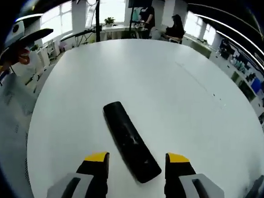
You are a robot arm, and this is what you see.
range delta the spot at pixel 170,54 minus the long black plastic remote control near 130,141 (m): 0.332
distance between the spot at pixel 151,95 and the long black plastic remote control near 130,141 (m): 0.135
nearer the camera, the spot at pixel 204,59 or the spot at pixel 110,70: spot at pixel 110,70
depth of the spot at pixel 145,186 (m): 0.100
